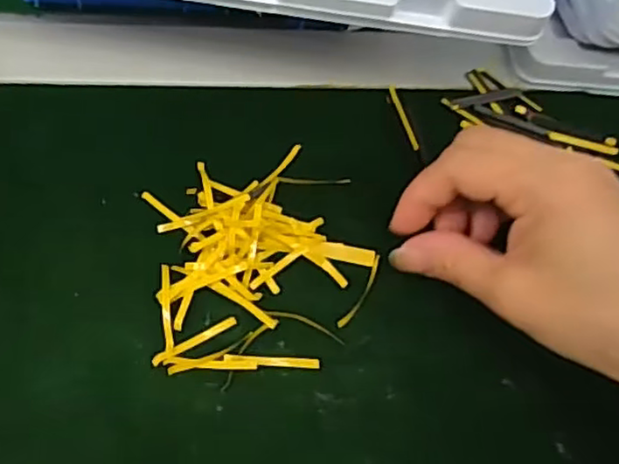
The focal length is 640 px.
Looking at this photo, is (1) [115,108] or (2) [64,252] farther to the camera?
(1) [115,108]

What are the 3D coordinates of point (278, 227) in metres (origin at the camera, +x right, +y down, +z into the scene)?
(-0.015, -0.003, 0.298)

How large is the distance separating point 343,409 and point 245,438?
0.137ft

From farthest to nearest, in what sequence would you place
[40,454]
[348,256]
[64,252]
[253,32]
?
[253,32] > [348,256] > [64,252] > [40,454]

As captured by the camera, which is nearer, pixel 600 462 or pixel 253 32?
pixel 600 462

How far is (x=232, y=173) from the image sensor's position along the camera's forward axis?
306mm

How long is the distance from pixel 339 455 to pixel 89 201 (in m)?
0.15

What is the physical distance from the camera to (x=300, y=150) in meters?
0.32

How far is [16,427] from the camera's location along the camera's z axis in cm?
24.0

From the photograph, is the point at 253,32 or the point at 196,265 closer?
the point at 196,265

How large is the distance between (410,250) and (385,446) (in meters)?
0.08

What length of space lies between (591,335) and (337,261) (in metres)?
0.10

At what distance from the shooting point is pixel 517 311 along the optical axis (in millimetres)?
256

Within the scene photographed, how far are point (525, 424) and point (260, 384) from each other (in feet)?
0.36

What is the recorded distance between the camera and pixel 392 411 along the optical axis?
0.923ft

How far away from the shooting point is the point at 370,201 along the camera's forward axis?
1.034ft

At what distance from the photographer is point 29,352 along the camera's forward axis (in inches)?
9.91

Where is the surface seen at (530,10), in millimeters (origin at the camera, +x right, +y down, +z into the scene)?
(92, -95, 281)

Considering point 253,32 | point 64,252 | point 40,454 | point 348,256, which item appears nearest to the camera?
point 40,454

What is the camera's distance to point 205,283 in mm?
278

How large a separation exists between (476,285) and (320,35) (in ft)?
0.54

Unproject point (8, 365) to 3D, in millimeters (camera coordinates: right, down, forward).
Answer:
(-120, 54, 247)

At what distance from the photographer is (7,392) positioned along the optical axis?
24.4cm
